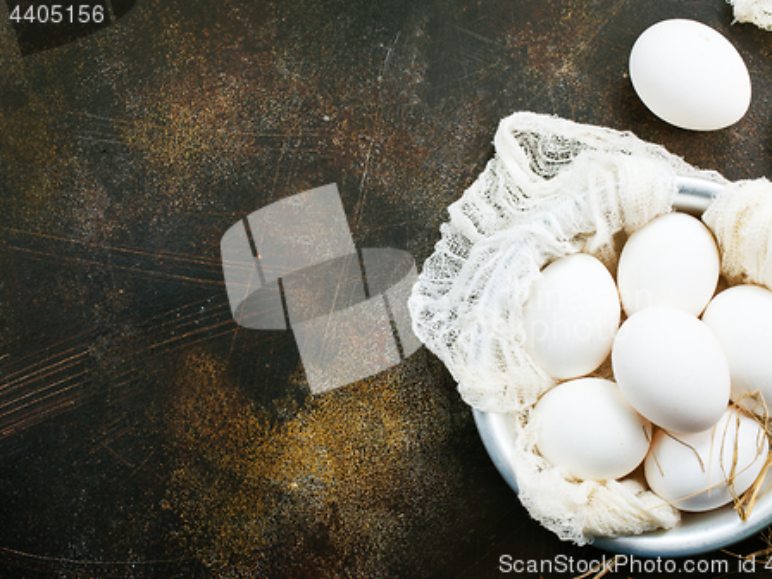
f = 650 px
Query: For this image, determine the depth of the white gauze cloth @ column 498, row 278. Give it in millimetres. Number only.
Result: 303
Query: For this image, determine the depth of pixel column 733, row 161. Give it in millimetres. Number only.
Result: 366
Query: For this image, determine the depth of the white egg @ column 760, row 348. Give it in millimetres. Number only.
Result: 281
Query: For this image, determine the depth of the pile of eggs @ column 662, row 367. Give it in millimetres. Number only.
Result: 268
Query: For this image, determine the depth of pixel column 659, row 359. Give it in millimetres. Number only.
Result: 268
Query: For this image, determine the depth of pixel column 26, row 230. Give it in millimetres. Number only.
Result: 386
